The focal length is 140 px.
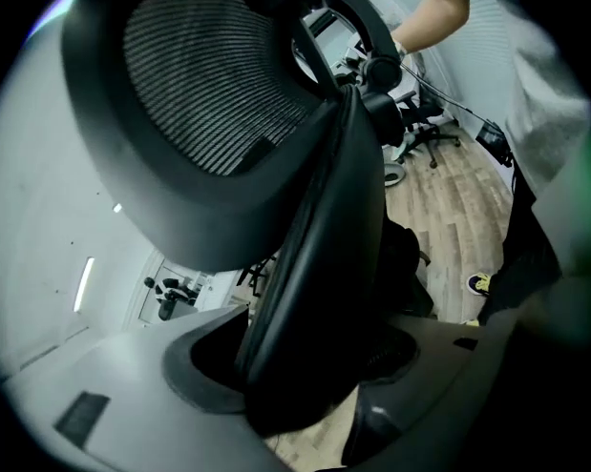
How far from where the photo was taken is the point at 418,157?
1097 millimetres

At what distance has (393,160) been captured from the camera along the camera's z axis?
1272 mm

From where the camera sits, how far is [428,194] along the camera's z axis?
35.00 inches

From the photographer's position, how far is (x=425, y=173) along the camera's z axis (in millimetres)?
980

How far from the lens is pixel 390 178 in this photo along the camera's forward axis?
1247 millimetres

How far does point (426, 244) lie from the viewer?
0.760 meters

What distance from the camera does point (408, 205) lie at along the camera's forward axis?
0.997 meters
